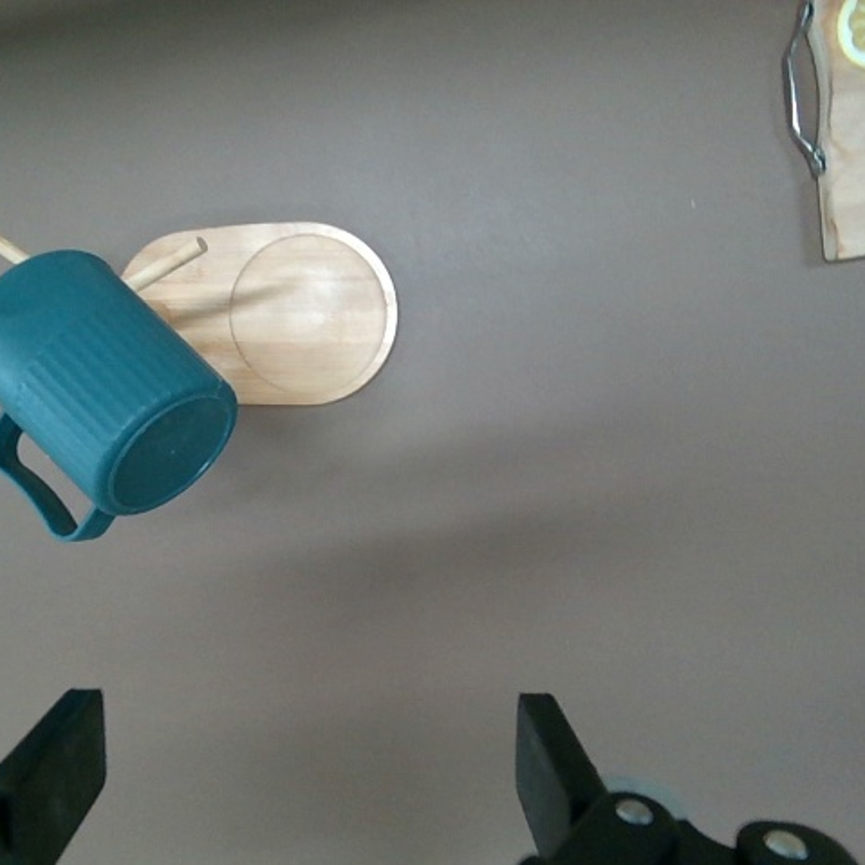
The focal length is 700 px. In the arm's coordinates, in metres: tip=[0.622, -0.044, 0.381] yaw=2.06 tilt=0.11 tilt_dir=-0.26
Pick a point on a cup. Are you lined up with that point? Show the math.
Cup: at (89, 374)
Going straight down, the gripper lands at: (382, 437)
Offset right in the image ≈ -0.106 m
Offset up in the image ≈ 0.070 m
Image right, in the arm's axes = (cos(yaw), sin(yaw)) = (cos(2.06), sin(2.06)) = (-0.470, 0.883)
Image up, in the arm's axes = (-sin(yaw), cos(yaw)) = (-0.883, -0.470)
Move = offset right × image right + offset up × image up = -0.106 × (-0.470, 0.883) + 0.070 × (-0.883, -0.470) = (-0.012, -0.126) m
Goal = tip + move = (0.622, -0.044) + (-0.012, -0.126) = (0.610, -0.170) m
Distance to move = √((-0.012)² + (-0.126)²) = 0.127 m
Lined up (within 0.02 m)? 0.127 ≥ 0.02, so no
